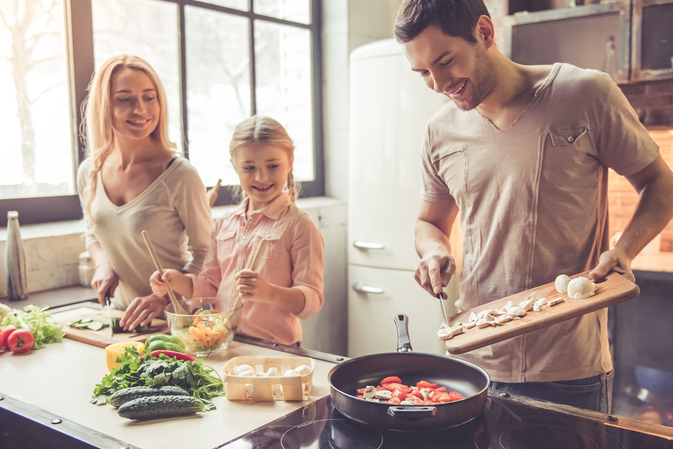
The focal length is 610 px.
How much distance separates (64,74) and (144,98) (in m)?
0.91

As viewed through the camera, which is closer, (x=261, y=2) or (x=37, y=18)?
(x=37, y=18)

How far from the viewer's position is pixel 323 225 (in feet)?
11.8

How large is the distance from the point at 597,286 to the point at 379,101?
7.27 feet

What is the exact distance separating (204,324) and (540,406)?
83 cm

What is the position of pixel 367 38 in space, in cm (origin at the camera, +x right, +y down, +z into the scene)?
(20, -119, 388)

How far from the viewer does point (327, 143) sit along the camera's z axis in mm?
4000

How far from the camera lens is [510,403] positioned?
1199 millimetres

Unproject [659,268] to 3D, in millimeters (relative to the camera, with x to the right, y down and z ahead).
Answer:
(1492, 203, 2777)

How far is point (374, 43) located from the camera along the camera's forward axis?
131 inches

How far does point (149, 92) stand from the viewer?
200cm

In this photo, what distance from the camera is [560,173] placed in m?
1.42

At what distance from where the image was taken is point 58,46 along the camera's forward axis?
8.64 ft

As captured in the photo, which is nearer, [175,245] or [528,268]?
[528,268]

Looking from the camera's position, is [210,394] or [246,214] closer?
[210,394]

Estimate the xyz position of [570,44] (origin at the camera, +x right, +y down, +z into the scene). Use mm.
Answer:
(1228, -945, 3162)

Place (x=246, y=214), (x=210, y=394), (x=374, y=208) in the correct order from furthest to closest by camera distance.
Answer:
1. (x=374, y=208)
2. (x=246, y=214)
3. (x=210, y=394)

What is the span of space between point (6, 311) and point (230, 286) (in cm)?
68

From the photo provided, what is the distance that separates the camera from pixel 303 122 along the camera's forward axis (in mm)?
3909

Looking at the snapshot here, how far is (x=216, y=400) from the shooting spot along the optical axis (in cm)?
129

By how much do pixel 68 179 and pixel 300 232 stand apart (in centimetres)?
142

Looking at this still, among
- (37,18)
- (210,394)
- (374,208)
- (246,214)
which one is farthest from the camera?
(374,208)

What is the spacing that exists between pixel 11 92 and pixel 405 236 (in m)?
1.97
